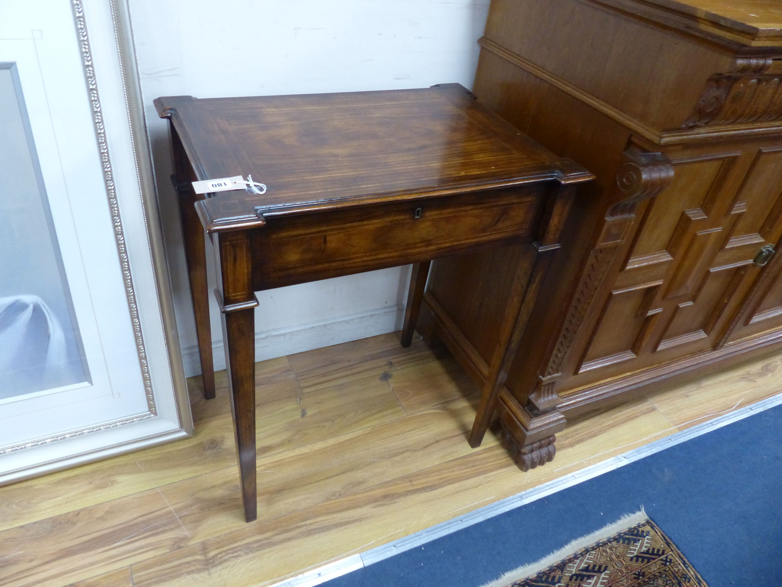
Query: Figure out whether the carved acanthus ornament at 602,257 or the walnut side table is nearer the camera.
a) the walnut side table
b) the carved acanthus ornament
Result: a)
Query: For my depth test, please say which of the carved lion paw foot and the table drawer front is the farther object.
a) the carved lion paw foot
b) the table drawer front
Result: a)
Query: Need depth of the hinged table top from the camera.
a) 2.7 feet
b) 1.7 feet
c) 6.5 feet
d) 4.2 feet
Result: d)
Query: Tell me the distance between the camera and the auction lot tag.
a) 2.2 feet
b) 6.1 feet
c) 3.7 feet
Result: c)
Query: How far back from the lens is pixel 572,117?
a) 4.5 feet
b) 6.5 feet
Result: a)
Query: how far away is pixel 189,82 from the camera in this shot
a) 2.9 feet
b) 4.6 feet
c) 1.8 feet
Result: b)
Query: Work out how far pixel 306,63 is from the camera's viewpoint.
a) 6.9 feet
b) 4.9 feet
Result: b)
